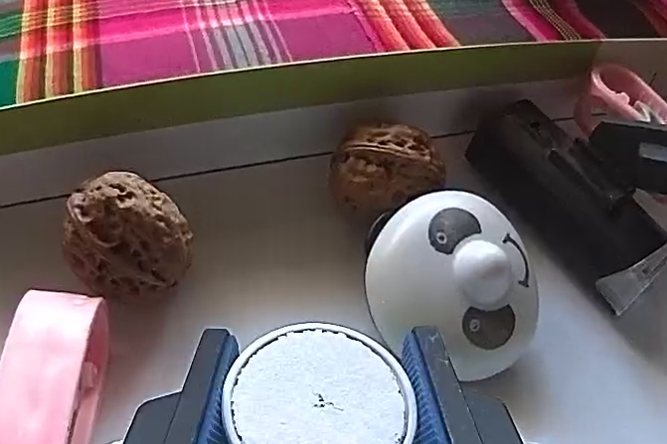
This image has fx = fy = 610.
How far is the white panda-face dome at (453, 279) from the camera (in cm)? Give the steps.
True size ≈ 4.3 cm
Edges: (372, 242), (538, 318)
Apparent size = √((538 − 372)² + (318 − 242)²) = 183 px
Depth = focal length × true size / apparent size = 610 × 4.3 / 183 = 14.3 cm
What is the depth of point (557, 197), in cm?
15.5
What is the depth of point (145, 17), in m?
0.215
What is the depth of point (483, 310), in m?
0.131
